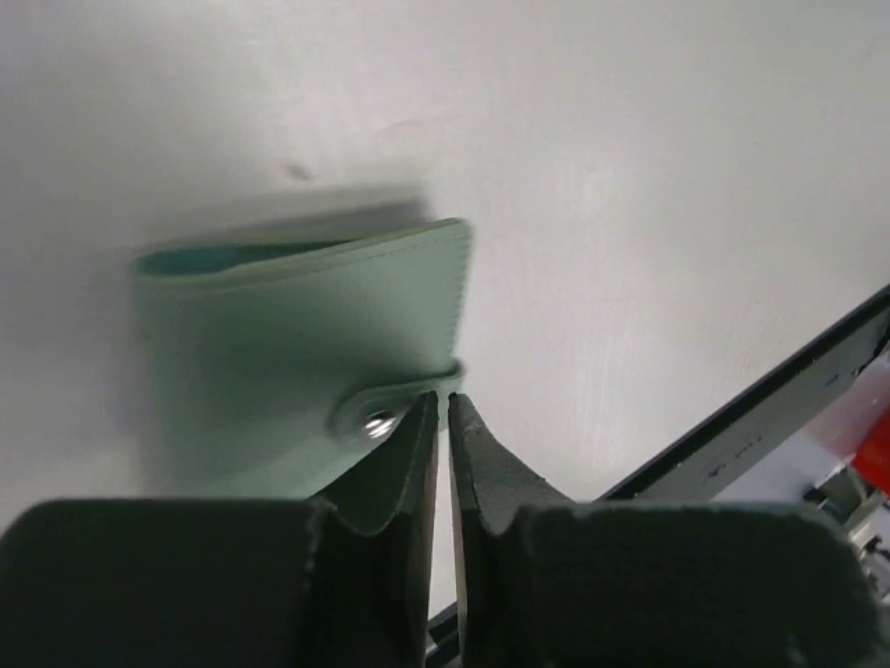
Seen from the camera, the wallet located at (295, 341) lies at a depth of 5 inches.
